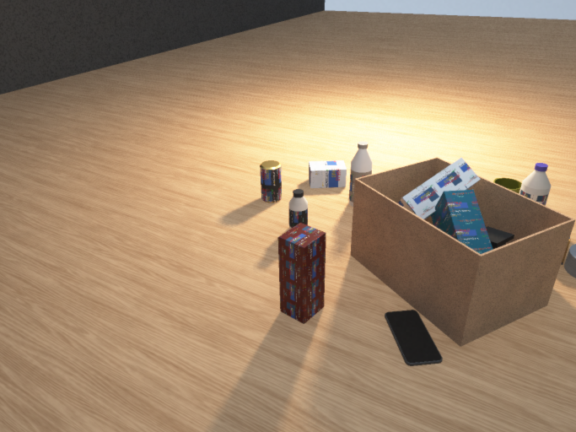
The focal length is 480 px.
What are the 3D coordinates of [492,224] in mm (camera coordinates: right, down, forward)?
(484, 19, 1155)

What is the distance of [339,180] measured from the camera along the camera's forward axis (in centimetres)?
160.5

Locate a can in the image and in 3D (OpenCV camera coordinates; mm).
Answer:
(271, 181), at (-52, -106, 1487)

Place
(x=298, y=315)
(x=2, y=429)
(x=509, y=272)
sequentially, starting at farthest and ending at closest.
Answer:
(x=298, y=315), (x=509, y=272), (x=2, y=429)

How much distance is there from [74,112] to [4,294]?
5.047 feet

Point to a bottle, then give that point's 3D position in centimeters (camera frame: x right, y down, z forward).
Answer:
[298,208], at (2.8, -2.0, 132.3)

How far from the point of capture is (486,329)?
994 millimetres

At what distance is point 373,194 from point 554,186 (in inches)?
32.85

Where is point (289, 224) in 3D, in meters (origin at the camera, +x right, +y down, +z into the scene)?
(0.005, 0.026, 1.368)

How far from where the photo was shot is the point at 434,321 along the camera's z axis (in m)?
1.02

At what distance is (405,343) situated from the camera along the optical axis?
38.23 inches

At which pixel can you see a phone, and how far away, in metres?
(412, 338), 0.983 metres

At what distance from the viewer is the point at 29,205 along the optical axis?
5.059 feet

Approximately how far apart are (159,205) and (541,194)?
3.644 ft

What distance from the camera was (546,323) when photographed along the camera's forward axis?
103.1 cm

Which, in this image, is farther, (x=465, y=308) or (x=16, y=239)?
(x=16, y=239)

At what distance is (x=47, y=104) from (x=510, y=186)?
2.33 meters

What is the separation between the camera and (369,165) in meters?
1.43

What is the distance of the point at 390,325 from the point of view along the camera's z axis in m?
1.02

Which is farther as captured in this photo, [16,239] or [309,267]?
[16,239]
